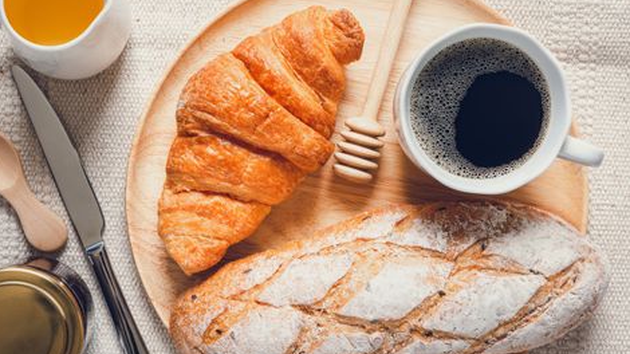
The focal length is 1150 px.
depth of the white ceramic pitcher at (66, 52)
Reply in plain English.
The white ceramic pitcher at (66, 52) has a depth from the camera of 570 millimetres.

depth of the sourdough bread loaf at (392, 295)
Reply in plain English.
The sourdough bread loaf at (392, 295) has a depth from the camera of 567 millimetres.

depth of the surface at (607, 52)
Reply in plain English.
The surface at (607, 52) has a depth from the camera of 626 millimetres.

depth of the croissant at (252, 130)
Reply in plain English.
The croissant at (252, 130) has a depth from the camera of 573 millimetres.

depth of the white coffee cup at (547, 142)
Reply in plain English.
The white coffee cup at (547, 142) has a depth from the camera of 559 millimetres.

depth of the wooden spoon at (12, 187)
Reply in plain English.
The wooden spoon at (12, 187) has a depth from the camera of 621 millimetres.

